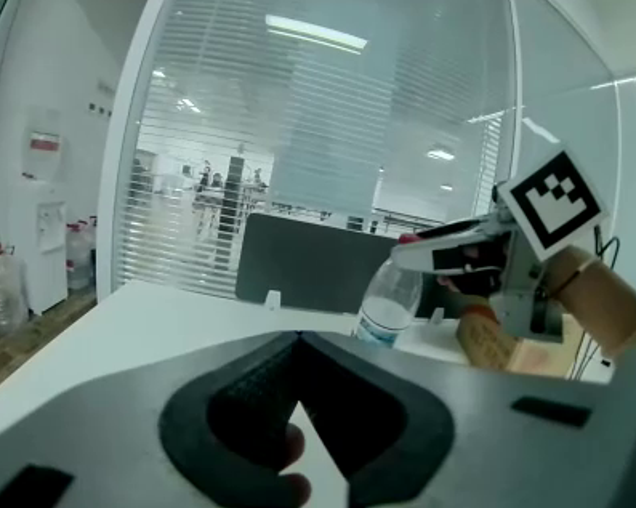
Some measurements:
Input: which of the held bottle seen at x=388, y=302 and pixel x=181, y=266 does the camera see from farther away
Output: Pixel x=181, y=266.
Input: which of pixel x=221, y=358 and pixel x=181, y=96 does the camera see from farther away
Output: Pixel x=181, y=96.
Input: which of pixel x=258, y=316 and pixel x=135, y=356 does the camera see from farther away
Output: Pixel x=258, y=316.
